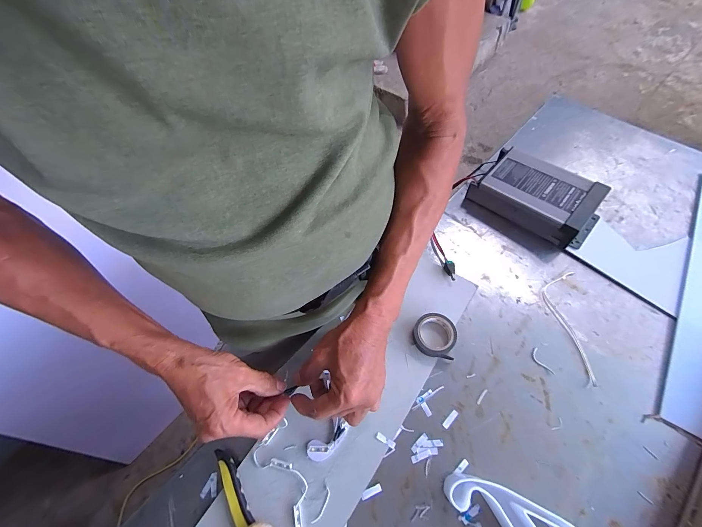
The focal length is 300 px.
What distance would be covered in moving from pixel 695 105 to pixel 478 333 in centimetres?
251.9

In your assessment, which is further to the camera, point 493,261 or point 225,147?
point 493,261

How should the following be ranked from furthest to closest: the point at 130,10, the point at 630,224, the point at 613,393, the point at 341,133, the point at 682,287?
the point at 630,224 > the point at 682,287 > the point at 613,393 > the point at 341,133 > the point at 130,10

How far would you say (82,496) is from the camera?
1.02m

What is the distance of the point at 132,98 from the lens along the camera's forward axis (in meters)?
0.15

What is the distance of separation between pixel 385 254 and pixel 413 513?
295 mm

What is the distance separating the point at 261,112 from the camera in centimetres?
17.8

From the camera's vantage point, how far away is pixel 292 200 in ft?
0.79

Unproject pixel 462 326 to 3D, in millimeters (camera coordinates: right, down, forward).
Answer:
(162, 92, 437)

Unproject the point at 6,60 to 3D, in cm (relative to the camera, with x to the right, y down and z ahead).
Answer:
(-14.5, -8.6, 12.6)

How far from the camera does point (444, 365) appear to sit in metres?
0.41

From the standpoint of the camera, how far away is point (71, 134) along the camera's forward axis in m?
0.16

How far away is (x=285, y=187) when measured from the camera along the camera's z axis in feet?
0.77

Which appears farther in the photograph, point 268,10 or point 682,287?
point 682,287

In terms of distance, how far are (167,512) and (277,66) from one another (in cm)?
48.4

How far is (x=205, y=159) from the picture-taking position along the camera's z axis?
0.702ft

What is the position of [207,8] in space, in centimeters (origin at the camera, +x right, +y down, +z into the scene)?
(-6.2, -11.1, 13.0)

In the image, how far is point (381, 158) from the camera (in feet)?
0.96

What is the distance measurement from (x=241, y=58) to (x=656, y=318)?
58.9 cm

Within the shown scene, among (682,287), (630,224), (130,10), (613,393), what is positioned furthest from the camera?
(630,224)

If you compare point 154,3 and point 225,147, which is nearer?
point 154,3

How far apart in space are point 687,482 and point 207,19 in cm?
59.8

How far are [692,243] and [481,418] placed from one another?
1.462ft
